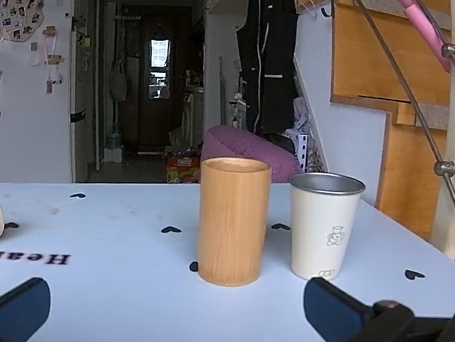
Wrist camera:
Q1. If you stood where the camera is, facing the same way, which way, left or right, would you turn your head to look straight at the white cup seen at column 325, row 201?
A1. Right.

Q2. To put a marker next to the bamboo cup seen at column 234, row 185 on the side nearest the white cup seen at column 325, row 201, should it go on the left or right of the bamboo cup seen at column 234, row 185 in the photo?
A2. Right.

